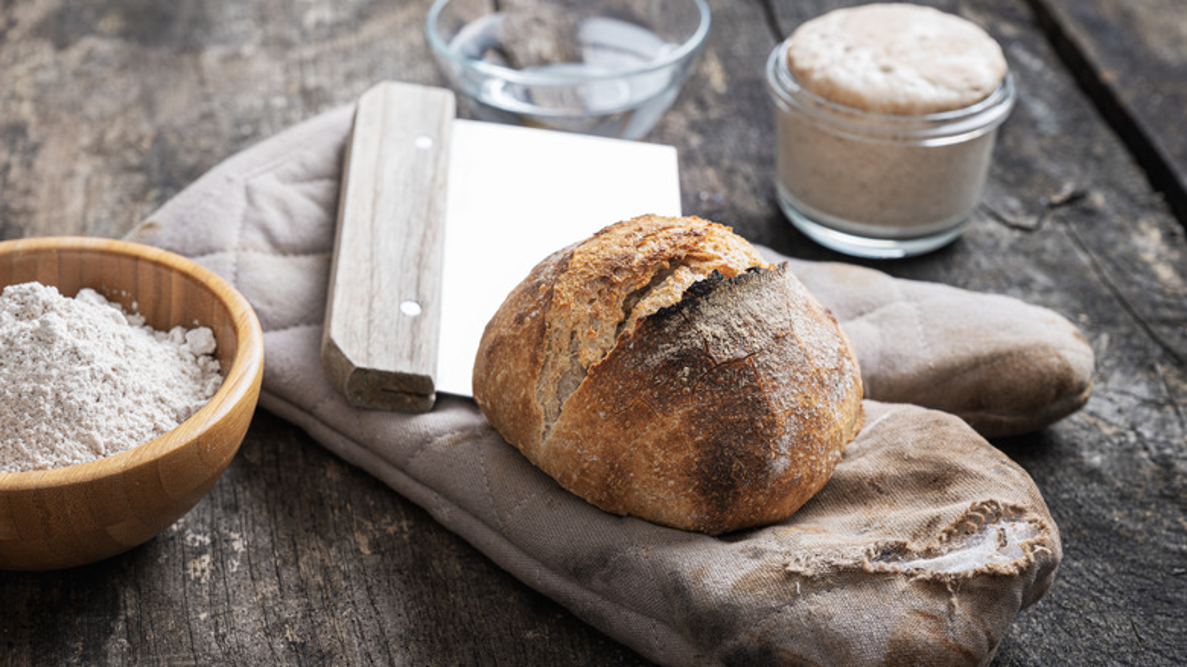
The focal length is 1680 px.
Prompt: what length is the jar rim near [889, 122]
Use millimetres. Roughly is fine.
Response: 99 millimeters

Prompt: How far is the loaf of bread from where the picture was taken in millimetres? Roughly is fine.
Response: 574 millimeters

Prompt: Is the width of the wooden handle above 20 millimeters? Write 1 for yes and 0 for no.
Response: 1

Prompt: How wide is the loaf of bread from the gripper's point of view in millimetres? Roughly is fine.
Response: 134 millimeters

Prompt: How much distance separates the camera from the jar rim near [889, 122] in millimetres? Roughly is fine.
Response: 716 millimeters

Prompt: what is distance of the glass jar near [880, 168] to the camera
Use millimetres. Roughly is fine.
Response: 734 millimeters

